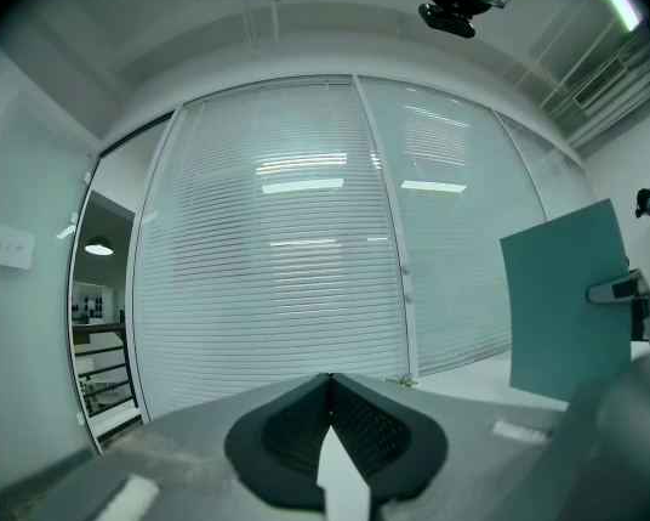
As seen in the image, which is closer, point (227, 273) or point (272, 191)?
point (227, 273)

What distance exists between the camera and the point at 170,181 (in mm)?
703

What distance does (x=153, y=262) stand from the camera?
59.9cm

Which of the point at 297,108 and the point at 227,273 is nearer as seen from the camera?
the point at 227,273

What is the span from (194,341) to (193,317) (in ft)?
0.288

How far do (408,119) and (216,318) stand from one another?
49.37 inches

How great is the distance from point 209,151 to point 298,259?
0.731 m

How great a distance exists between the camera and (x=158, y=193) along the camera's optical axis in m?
0.686

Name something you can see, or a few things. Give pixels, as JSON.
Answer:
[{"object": "folder", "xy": [568, 299]}]

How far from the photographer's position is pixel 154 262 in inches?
23.61

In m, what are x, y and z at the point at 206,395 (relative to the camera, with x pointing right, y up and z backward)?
(-0.421, -0.471, -0.478)

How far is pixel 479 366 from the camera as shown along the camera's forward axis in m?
0.478

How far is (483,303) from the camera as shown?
569 millimetres

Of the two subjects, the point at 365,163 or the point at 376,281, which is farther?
the point at 365,163

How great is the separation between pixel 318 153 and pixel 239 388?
940 mm

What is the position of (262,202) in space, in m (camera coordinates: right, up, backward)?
(-0.235, 0.224, -0.663)

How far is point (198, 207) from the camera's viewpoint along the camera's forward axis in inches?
26.08

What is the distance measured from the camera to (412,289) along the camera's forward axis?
57.8 centimetres
